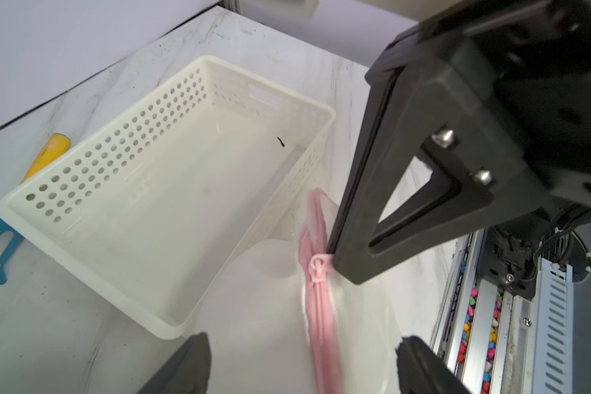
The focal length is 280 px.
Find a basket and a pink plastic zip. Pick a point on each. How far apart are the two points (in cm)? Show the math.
Basket: at (178, 187), depth ≈ 42.5 cm
Pink plastic zip: at (316, 262), depth ≈ 12.4 cm
Difference in the image plane ≈ 20.1 cm
Depth difference = 42.5 - 12.4 = 30.1 cm
Distance = sqrt(difference in the image plane^2 + depth difference^2) = sqrt(20.1^2 + 30.1^2) = 36.2 cm
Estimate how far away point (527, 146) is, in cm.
9.7
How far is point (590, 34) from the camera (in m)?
0.07
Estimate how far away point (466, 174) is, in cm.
11.2
